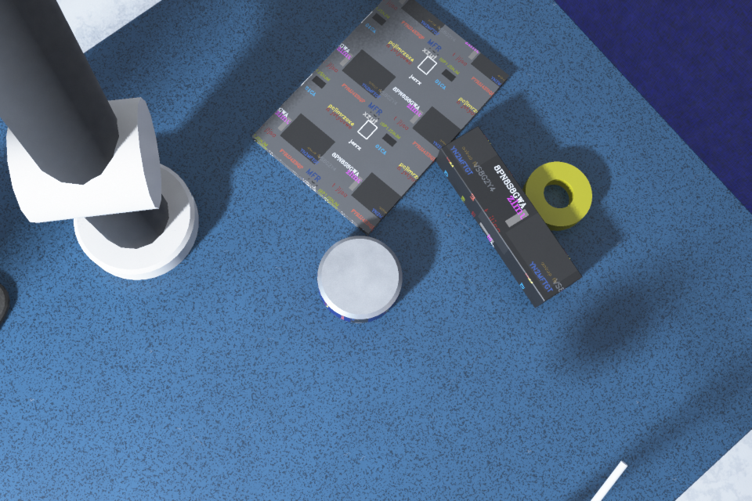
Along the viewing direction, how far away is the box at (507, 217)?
88.0 centimetres
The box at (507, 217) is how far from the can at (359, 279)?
16.1 centimetres
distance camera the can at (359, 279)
86.5 centimetres
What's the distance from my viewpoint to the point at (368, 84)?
94.0 centimetres
